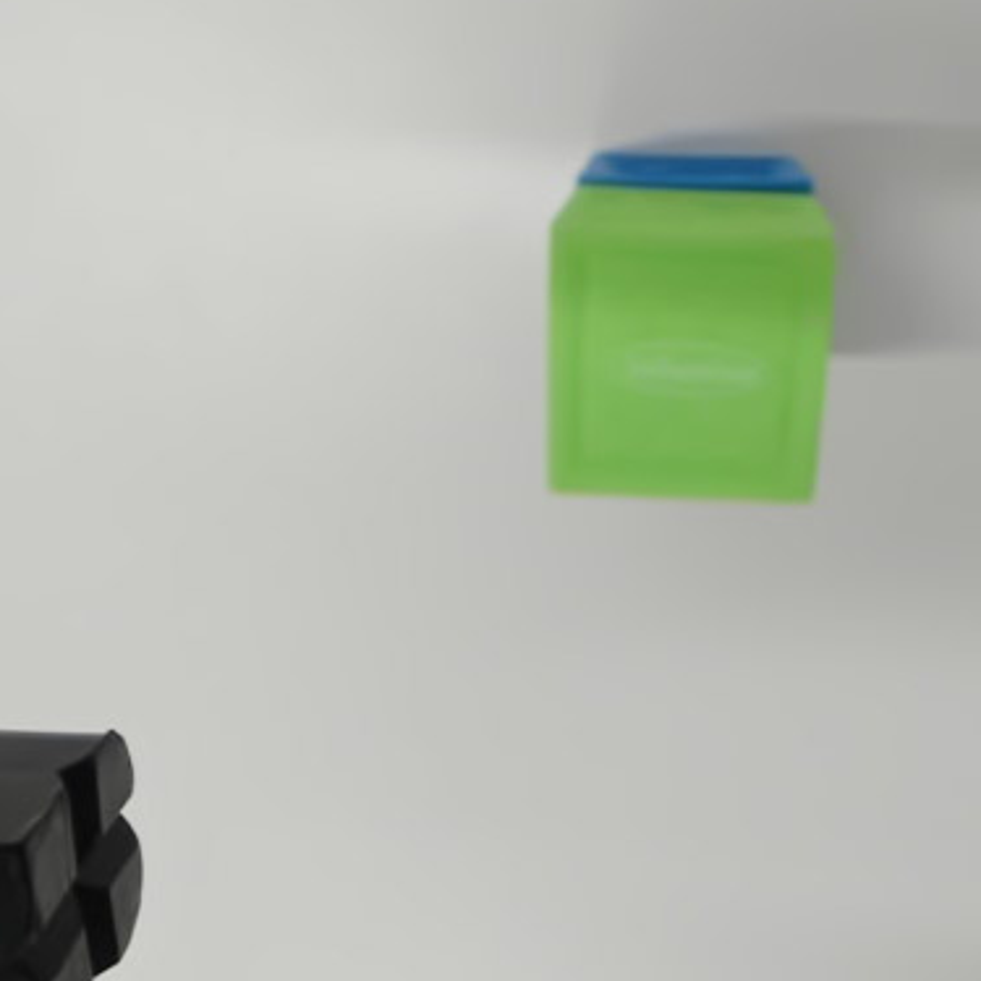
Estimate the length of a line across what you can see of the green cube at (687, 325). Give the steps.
Actual size ≈ 5.3 cm
Endpoints: (552, 321), (829, 331)
Apparent size = sqrt((829 - 552)^2 + (331 - 321)^2) = 277 px
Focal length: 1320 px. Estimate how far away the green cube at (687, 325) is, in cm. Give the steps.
Distance from the camera = focal length * actual size / apparent size = 1320 * 5.3 / 277 = 25.3 cm
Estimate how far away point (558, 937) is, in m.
0.417
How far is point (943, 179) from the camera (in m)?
0.347
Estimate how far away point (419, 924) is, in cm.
41.6
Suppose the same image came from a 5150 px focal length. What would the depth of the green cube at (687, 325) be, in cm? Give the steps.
Distance from the camera = focal length * actual size / apparent size = 5150 * 5.3 / 277 = 98.5 cm
